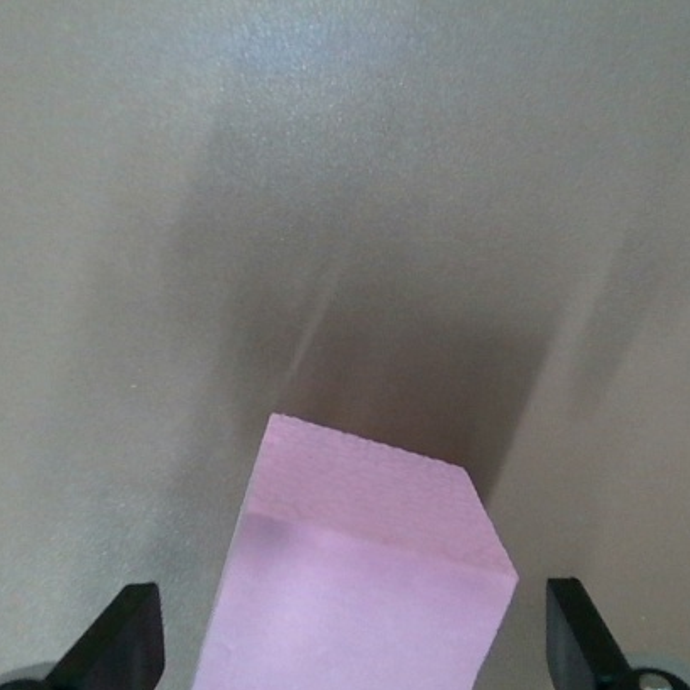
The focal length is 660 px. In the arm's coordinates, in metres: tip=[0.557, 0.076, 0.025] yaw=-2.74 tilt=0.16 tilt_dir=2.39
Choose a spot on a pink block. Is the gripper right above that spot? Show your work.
Pink block: pixel (367, 585)
Going straight down, the gripper lands at: (356, 589)
Gap right in the image ≈ 0.003 m
Gap up in the image ≈ 0.022 m
Image right, in the arm's axes = (cos(yaw), sin(yaw)) = (cos(-2.74), sin(-2.74)) = (-0.920, -0.391)
Image up, in the arm's axes = (-sin(yaw), cos(yaw)) = (0.391, -0.920)
Move = gap right * image right + gap up * image up = 0.003 * (-0.920, -0.391) + 0.022 * (0.391, -0.920) = (0.006, -0.021) m
New position = tip + move = (0.557, 0.076) + (0.006, -0.021) = (0.563, 0.055) m
Length of the move = sqrt(0.006^2 + (-0.021)^2) = 0.022 m
Lined up (within 0.02 m)? 0.022 >= 0.02, so no
